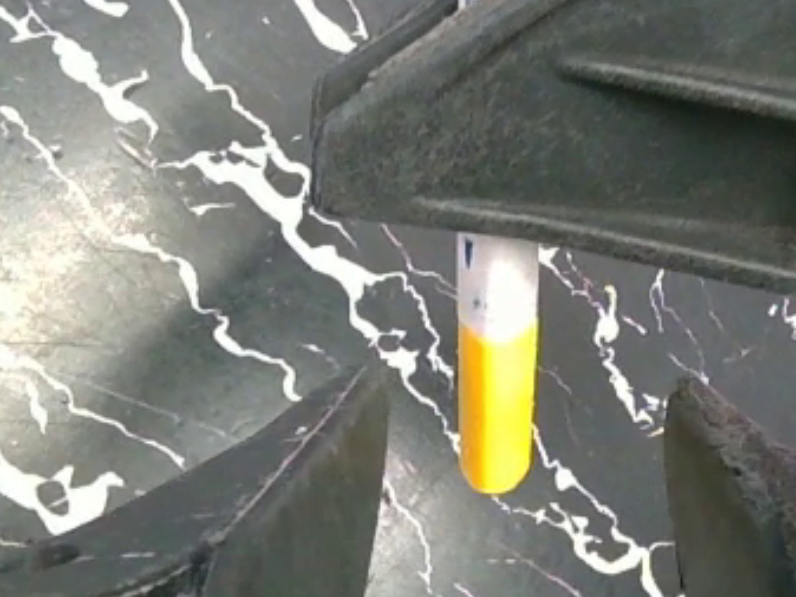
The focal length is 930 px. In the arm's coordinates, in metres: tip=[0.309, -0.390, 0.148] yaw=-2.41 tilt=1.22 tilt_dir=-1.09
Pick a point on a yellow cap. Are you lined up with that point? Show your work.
Yellow cap: at (497, 371)
Going straight down, the gripper lands at: (519, 395)
Error right in the picture ~ -0.006 m
Error up in the picture ~ 0.003 m
Picture right, in the arm's axes = (cos(yaw), sin(yaw)) = (cos(-2.41), sin(-2.41)) = (-0.744, -0.668)
Picture up, in the arm's axes = (-sin(yaw), cos(yaw)) = (0.668, -0.744)
Move = error right * picture right + error up * picture up = -0.006 * (-0.744, -0.668) + 0.003 * (0.668, -0.744) = (0.006, 0.002) m
Target = tip + move = (0.309, -0.390) + (0.006, 0.002) = (0.315, -0.388) m
Length of the move = sqrt(0.006**2 + 0.002**2) = 0.006 m
Lined up (within 0.02 m)? 0.006 < 0.02, so yes
